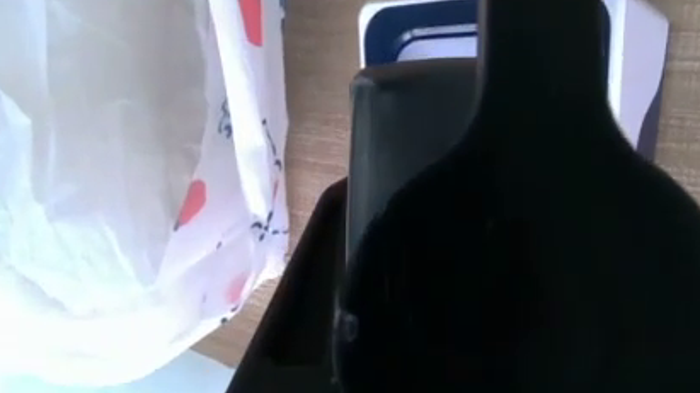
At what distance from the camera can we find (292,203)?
1.032ft

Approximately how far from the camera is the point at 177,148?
14.29 inches

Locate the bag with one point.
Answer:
(43, 142)

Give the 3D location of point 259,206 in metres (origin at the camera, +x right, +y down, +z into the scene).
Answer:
(-0.036, 0.004, 0.237)

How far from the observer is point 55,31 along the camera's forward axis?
321mm

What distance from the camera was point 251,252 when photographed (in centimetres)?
24.2

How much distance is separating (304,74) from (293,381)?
24.6 centimetres

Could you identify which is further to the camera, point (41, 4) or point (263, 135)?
point (41, 4)

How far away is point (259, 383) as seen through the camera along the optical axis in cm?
7.9

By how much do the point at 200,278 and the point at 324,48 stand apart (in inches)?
5.23

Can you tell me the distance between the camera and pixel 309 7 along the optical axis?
0.994 feet

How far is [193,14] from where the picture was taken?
0.357 meters

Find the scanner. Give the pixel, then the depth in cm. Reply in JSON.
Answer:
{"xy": [426, 26], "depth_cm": 18.4}

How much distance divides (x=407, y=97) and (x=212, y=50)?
1.002ft

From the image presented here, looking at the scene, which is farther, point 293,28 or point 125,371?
point 293,28

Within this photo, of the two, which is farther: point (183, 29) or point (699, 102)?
point (183, 29)

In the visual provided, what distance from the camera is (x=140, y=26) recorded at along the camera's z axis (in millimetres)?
351

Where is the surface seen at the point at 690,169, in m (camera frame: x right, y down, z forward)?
(0.125, -0.010, 0.195)

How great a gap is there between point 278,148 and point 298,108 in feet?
0.245
